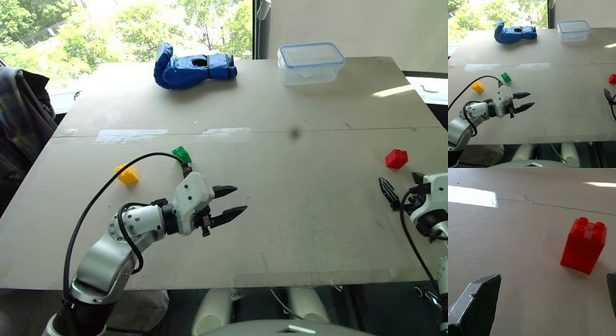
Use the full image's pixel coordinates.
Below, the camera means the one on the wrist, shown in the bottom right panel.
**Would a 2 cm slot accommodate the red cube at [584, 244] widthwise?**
No

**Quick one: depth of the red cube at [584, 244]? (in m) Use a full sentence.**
From the lens, the red cube at [584, 244] is about 0.143 m away.

